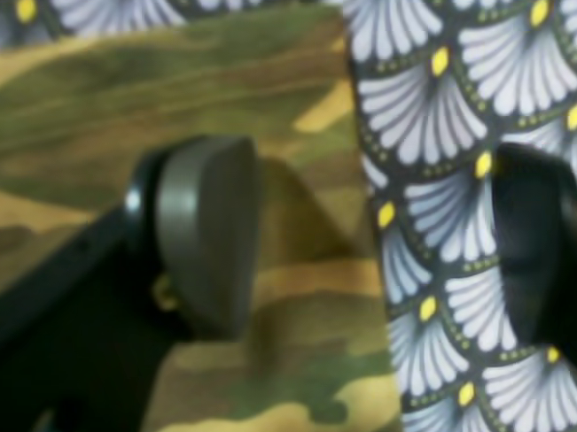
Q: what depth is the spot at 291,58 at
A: 0.11 metres
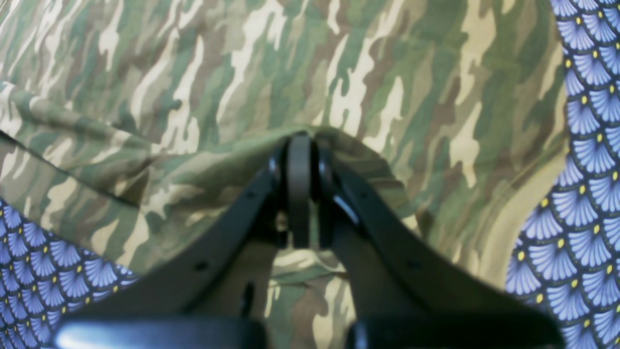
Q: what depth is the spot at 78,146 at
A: 0.21 metres
